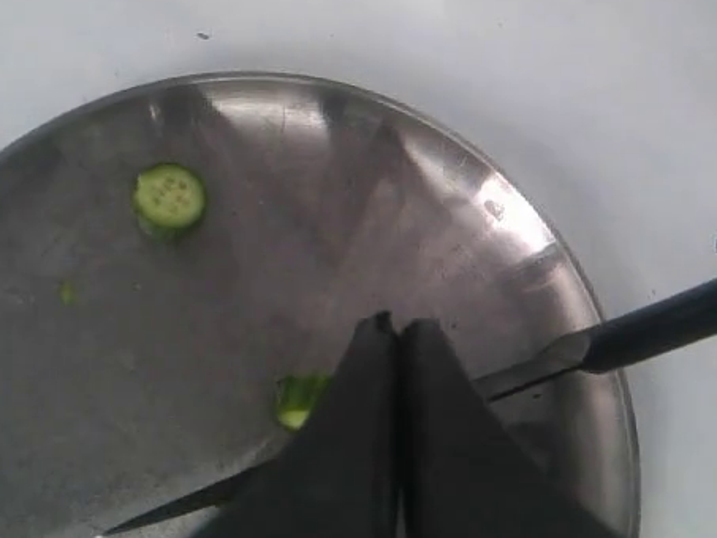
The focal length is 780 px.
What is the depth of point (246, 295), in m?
0.284
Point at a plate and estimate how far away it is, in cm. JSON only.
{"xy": [328, 187], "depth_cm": 31.1}
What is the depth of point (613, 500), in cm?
28.8
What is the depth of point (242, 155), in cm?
30.4
